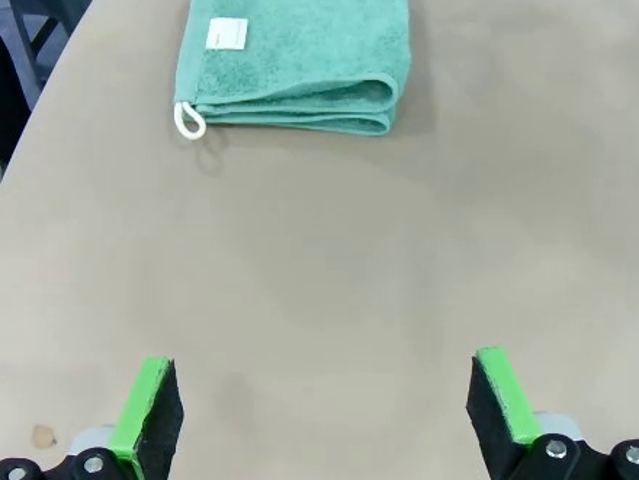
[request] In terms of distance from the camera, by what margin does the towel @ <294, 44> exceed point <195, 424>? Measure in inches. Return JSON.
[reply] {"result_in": 3.5}
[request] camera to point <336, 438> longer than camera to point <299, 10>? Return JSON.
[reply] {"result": false}
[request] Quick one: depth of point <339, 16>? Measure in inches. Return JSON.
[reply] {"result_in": 16.3}
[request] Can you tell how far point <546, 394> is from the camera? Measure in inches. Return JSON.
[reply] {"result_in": 12.8}
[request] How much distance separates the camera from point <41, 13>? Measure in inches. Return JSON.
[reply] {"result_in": 45.2}
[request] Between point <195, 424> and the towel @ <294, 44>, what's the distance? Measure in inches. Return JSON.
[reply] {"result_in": 11.5}
